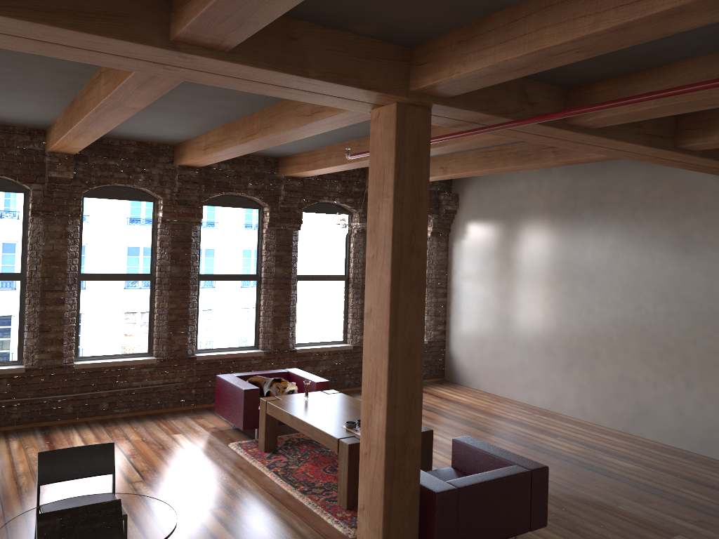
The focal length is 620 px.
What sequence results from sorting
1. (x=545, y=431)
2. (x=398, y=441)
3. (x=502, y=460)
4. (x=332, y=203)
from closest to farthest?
(x=398, y=441)
(x=502, y=460)
(x=545, y=431)
(x=332, y=203)

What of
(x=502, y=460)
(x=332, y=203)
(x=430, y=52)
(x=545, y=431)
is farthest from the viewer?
(x=332, y=203)

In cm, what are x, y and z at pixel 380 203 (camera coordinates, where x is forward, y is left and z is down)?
(404, -13, -24)

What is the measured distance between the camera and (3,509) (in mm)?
4899

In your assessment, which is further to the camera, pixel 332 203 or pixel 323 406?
pixel 332 203

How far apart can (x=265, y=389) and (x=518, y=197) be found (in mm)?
4665

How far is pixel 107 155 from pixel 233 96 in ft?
9.83

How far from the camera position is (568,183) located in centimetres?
848

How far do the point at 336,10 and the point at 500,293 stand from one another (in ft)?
22.6

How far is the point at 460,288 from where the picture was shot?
10194 mm

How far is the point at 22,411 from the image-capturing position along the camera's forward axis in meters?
7.03

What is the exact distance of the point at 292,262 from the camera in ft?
29.2

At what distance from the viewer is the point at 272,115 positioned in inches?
216

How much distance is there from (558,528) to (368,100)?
363cm

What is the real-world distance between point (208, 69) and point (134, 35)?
0.48m

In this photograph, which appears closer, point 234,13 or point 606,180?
point 234,13

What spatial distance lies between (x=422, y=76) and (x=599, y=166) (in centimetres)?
515

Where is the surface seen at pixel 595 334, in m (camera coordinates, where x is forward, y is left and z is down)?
(8.04, -3.05, 1.21)

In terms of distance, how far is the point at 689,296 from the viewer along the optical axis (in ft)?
23.1

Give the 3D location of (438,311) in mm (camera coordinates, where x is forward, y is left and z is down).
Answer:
(10367, -1317, 1175)

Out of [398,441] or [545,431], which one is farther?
[545,431]

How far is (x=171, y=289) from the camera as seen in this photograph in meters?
7.93

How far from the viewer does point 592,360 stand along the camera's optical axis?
807cm
